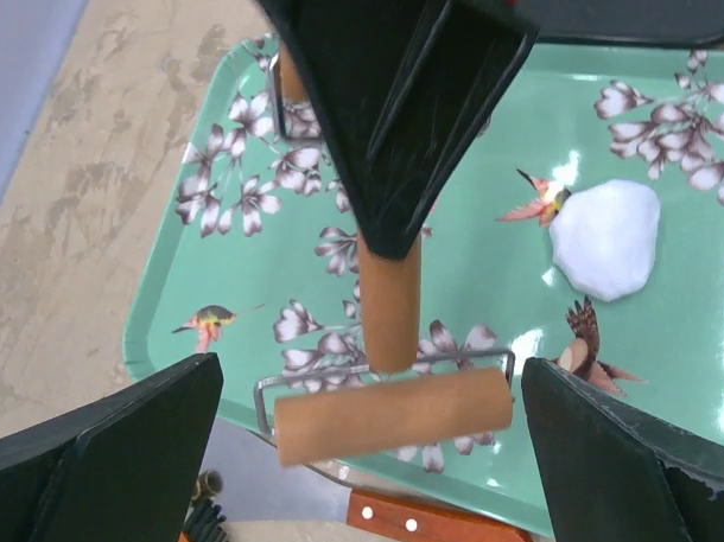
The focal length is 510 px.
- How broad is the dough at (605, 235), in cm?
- 6.1 centimetres.
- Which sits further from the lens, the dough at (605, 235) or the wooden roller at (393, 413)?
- The dough.
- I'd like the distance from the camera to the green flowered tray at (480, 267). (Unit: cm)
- 34.2 centimetres.
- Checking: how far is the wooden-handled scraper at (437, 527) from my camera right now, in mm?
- 301 millimetres.
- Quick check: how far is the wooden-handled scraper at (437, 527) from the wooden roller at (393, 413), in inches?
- 5.0 inches.
